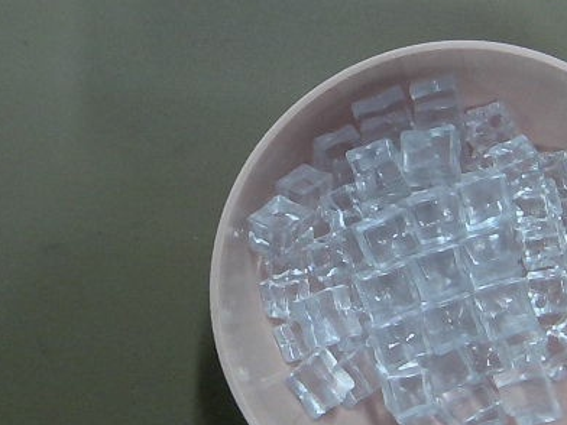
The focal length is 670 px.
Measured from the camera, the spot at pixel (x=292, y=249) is 32 cm away.
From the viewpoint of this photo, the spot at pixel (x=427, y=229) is 31 cm away.
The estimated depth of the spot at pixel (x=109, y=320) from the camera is 37 cm.
